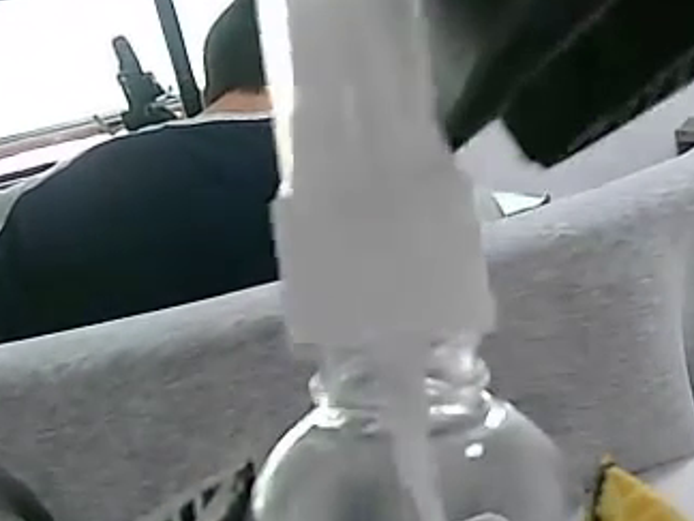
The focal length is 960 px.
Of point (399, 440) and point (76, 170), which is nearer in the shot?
point (399, 440)

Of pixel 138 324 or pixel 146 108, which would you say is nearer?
pixel 138 324

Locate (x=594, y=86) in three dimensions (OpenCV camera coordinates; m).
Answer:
(0.035, -0.024, 0.136)

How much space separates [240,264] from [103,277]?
86 millimetres

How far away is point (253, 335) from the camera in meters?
0.34

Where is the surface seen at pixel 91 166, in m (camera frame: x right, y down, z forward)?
(-0.172, -0.063, 0.656)

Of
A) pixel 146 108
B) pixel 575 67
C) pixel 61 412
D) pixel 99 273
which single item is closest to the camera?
pixel 575 67

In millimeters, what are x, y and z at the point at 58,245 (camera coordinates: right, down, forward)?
(-183, -9, 619)

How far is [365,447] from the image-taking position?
0.347ft

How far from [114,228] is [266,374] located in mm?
300

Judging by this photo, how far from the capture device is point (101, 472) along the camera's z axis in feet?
1.18

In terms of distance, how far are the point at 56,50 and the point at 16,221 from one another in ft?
3.84

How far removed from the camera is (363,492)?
106 millimetres

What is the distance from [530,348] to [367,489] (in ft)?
0.97

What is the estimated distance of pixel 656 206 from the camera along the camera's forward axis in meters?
0.39

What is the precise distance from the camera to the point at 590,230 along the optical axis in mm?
376

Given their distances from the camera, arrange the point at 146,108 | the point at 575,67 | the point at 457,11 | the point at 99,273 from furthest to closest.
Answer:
the point at 146,108
the point at 99,273
the point at 575,67
the point at 457,11

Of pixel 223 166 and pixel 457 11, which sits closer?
pixel 457 11

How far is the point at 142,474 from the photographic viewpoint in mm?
366

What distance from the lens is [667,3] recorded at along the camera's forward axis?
129 millimetres

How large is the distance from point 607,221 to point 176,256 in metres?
0.32

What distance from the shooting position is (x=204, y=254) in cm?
61.7

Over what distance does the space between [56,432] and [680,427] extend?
0.930 feet
